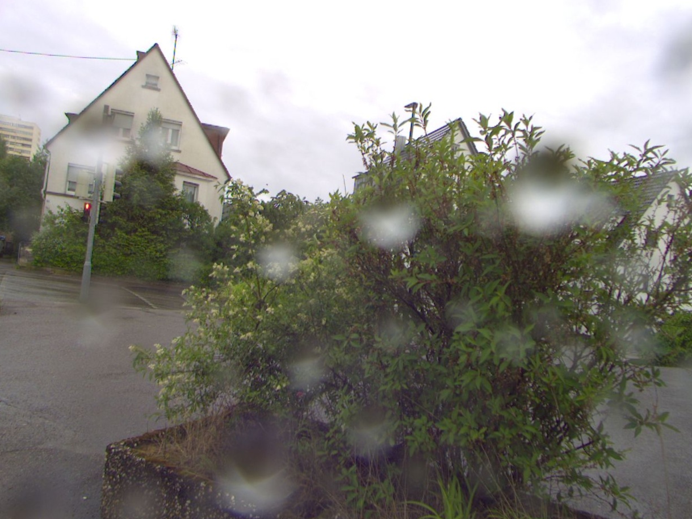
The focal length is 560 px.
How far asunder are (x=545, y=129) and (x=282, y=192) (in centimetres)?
3806

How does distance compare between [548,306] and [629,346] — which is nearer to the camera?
[548,306]

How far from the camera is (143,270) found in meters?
24.1

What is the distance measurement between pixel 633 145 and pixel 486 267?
104 centimetres

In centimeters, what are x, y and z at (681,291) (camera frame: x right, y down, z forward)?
(135, 12, 230)

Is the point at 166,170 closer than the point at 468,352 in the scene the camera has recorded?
No

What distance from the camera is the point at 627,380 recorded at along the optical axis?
2309 millimetres

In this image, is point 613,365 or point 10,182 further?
point 10,182

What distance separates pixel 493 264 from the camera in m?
2.10

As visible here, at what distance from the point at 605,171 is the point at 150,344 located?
6.64m

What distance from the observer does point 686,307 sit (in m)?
2.20

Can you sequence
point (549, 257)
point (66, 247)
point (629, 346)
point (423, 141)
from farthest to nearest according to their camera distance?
point (66, 247) → point (423, 141) → point (629, 346) → point (549, 257)

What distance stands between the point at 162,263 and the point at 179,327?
15302mm

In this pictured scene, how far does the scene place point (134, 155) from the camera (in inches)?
963

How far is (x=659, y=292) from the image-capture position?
2.62m

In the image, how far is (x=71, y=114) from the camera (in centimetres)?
2950

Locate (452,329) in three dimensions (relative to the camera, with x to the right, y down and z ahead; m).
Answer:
(0.47, 0.29, 2.48)

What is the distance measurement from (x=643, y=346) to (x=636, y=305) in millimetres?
410

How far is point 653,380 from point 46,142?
3507 centimetres

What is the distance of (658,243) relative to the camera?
2.57 metres

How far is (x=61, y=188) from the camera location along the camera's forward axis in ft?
85.0

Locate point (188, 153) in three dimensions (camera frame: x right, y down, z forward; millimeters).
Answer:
(-7866, -5098, 27743)

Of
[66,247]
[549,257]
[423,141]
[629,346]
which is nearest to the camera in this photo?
[549,257]
